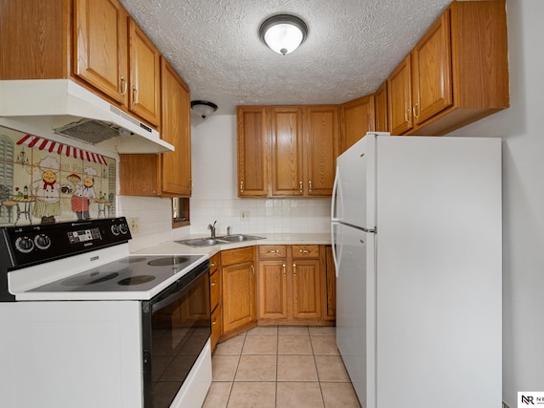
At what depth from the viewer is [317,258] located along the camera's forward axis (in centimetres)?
245

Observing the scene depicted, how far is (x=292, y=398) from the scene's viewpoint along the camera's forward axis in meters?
1.58

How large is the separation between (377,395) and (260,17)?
2159 mm

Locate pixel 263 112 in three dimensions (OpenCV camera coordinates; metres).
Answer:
(-0.09, -0.99, 2.69)

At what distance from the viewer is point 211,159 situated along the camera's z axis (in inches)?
119

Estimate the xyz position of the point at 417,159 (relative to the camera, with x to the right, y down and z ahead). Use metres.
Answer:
(0.77, -0.24, 1.32)

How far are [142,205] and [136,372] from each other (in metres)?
1.38

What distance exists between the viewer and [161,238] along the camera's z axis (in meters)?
2.33

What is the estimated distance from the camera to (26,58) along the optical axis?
102cm

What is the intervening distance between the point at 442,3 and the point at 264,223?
7.69ft

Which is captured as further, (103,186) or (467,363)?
(103,186)

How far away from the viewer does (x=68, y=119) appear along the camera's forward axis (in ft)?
3.67

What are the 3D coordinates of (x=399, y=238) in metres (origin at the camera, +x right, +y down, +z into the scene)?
(0.68, 0.18, 1.32)

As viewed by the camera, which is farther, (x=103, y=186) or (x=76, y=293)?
(x=103, y=186)

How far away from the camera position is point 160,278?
1155mm

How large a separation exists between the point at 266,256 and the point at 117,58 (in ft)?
6.14

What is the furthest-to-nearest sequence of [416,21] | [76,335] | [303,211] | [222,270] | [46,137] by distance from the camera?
[303,211]
[222,270]
[416,21]
[46,137]
[76,335]

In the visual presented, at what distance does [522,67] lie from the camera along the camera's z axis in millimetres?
1266

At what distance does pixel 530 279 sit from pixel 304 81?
1.99 m

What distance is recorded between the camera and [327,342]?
7.25 ft

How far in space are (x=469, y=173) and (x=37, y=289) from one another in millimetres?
2091

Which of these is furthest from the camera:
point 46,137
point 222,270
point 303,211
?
point 303,211

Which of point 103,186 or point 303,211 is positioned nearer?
point 103,186
